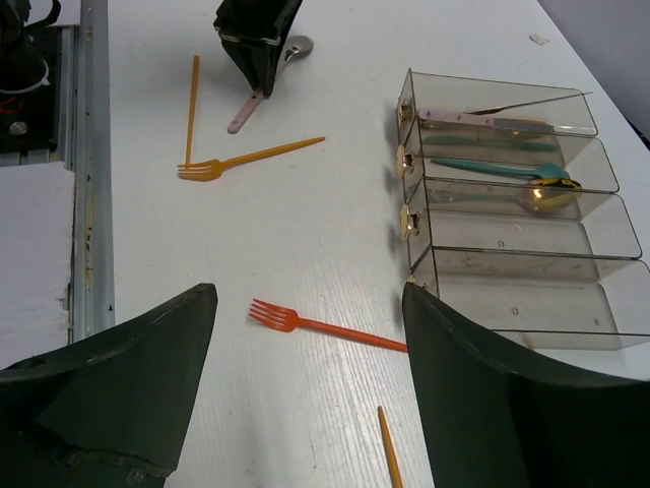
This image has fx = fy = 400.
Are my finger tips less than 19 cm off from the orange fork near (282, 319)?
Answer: No.
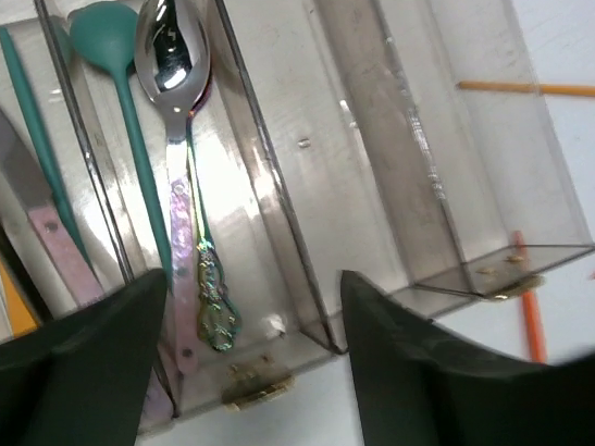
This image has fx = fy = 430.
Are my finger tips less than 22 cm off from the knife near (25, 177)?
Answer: Yes.
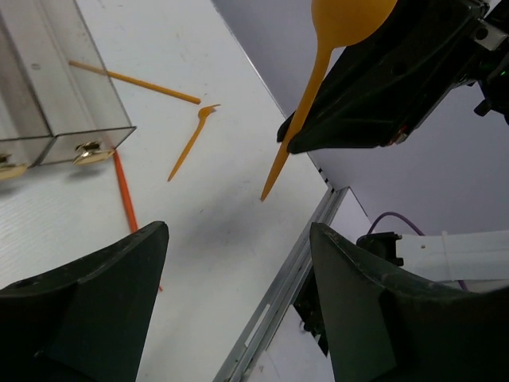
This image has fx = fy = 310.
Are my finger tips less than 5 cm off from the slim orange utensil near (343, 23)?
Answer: No.
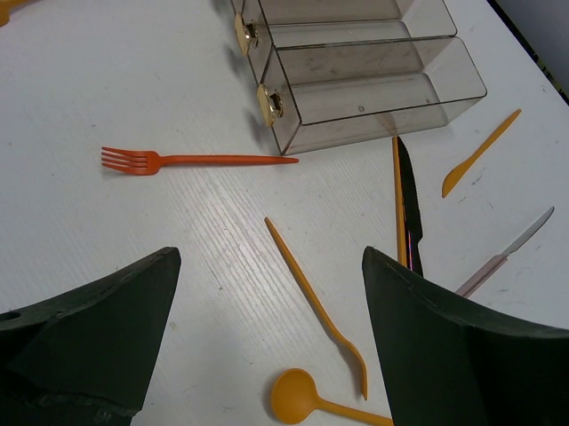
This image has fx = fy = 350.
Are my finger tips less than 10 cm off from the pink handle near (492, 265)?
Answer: No.
